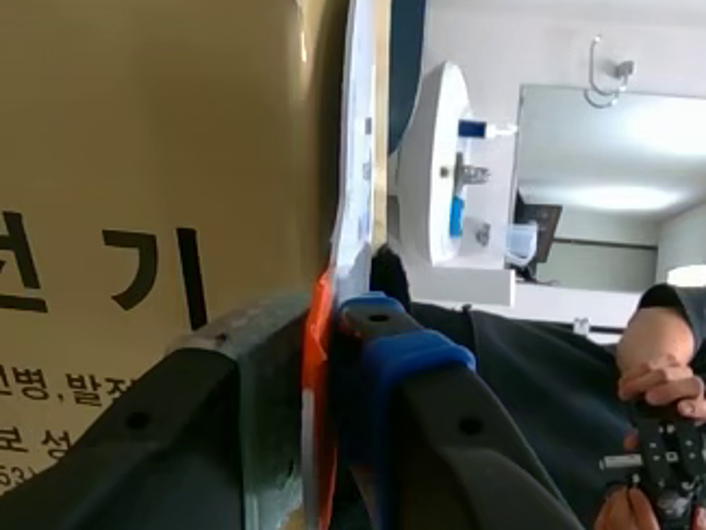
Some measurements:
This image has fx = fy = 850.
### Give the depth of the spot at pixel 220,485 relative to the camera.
I'd estimate 91 mm.

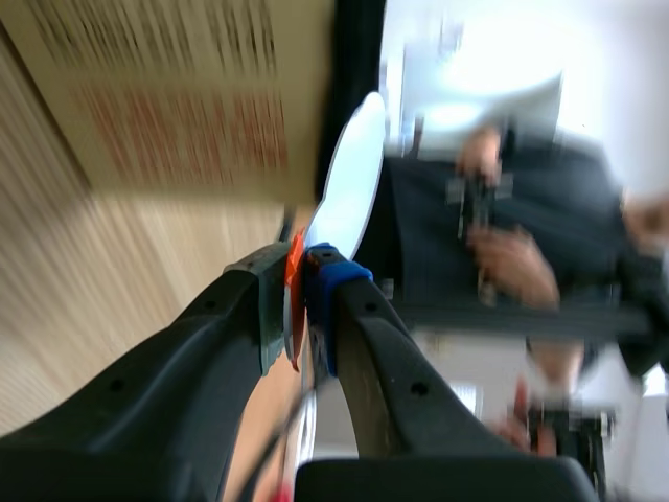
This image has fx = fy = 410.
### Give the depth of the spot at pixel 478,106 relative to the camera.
I'd estimate 2697 mm.

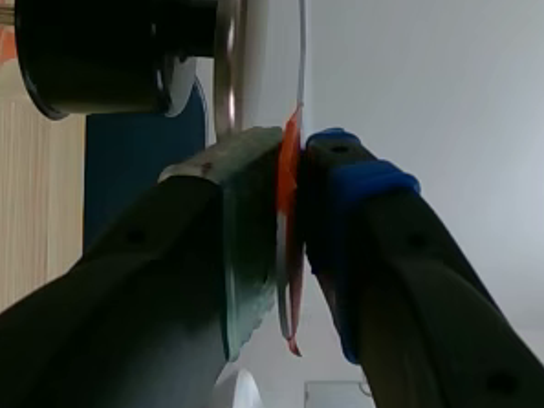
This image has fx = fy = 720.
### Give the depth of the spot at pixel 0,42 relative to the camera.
I'd estimate 134 mm.

